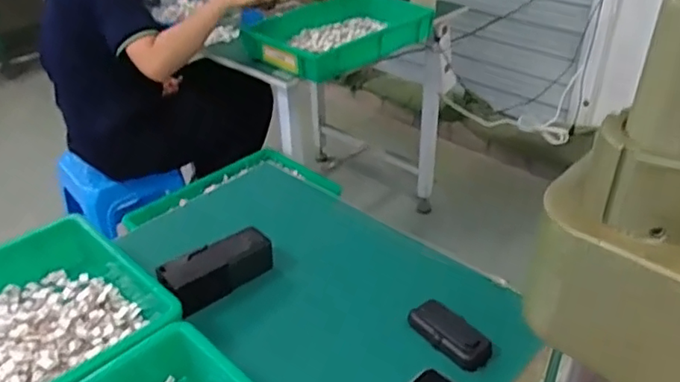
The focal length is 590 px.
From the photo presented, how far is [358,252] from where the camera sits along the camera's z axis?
0.85 meters

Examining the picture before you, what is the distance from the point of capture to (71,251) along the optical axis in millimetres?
863

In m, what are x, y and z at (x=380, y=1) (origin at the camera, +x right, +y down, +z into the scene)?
(0.117, -0.550, 1.709)

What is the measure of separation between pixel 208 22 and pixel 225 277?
2.518 feet

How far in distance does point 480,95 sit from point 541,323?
2.28 metres

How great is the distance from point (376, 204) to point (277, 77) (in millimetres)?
967

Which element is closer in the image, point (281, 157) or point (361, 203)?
point (281, 157)

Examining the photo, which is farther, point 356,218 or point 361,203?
point 361,203

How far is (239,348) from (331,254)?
189 mm

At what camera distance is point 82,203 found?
1669 mm

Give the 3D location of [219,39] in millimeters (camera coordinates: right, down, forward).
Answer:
(-338, -425, 1644)

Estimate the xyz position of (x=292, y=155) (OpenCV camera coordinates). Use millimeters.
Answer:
(-133, -99, 1630)

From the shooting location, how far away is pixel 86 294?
2.622 feet

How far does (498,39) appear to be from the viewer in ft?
7.37

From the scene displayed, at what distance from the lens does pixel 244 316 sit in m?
0.81

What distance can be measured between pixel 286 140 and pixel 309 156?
902 millimetres

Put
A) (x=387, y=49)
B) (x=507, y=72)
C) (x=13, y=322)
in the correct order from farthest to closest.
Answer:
1. (x=507, y=72)
2. (x=387, y=49)
3. (x=13, y=322)

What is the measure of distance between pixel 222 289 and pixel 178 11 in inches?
50.78

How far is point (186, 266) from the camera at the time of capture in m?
0.79

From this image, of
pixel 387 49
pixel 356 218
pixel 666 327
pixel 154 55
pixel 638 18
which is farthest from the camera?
pixel 638 18

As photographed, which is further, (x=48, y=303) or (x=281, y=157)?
(x=281, y=157)

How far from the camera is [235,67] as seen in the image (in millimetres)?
1704

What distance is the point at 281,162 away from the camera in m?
1.57
